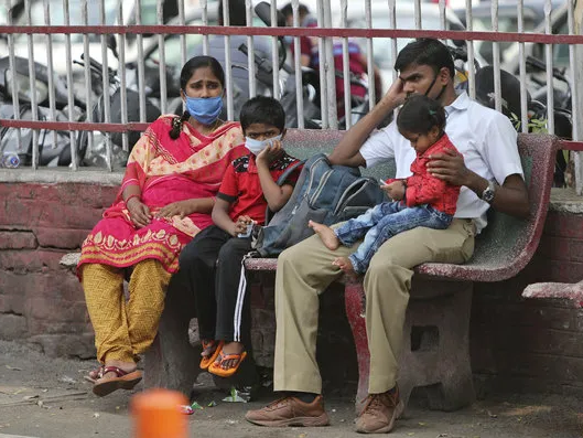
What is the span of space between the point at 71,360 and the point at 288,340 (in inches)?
128

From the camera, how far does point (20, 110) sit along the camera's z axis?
15597 millimetres

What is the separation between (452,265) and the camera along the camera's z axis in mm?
11074

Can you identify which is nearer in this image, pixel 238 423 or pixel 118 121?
pixel 238 423

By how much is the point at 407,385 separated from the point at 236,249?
890mm

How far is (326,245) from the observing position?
1145 centimetres

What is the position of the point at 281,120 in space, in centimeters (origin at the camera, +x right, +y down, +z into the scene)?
(-4, -41, 1225)

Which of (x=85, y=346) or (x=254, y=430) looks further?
(x=85, y=346)

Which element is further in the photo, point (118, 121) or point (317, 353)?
point (118, 121)

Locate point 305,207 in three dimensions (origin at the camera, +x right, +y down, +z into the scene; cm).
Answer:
(6, -5, 1190)

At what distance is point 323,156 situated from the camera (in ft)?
40.0

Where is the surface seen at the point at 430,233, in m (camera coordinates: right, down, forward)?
(0.54, 0.06, 11.25)

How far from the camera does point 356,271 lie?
1129 cm

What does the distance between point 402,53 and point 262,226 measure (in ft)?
3.11

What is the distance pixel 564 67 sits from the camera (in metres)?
22.4

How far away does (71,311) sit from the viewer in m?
14.3

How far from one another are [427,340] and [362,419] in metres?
0.98

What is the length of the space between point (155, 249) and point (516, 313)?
1564mm

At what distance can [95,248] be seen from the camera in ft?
40.2

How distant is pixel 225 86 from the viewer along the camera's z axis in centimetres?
1392

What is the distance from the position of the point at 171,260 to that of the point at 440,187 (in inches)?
57.9
